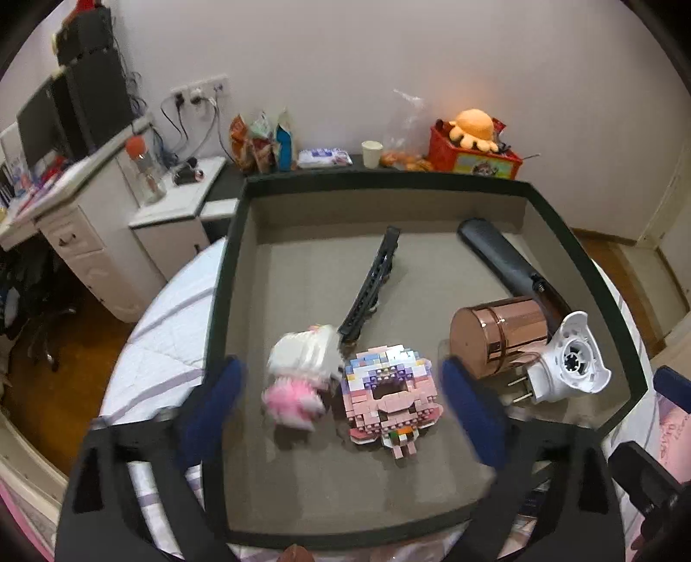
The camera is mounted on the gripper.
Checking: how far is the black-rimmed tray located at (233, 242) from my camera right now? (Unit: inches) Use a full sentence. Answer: The black-rimmed tray located at (233, 242) sits 6.5 inches from the camera.
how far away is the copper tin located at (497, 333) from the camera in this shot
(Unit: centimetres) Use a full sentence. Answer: The estimated depth of the copper tin located at (497, 333) from the camera is 12.2 centimetres.
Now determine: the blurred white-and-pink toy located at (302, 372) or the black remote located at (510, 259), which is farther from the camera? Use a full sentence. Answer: Of the pair the blurred white-and-pink toy located at (302, 372) and the black remote located at (510, 259), the one farther out is the black remote.
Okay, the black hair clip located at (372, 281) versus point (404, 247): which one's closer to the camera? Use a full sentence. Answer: In the depth comparison of the black hair clip located at (372, 281) and point (404, 247), the closer one is the black hair clip located at (372, 281).
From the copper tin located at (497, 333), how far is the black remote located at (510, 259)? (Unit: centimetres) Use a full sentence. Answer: Going straight from the copper tin located at (497, 333) to the black remote located at (510, 259) covers 11.1 centimetres.
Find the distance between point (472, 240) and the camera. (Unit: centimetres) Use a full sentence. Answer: Relative to the camera, point (472, 240) sits at a depth of 21.6 centimetres.
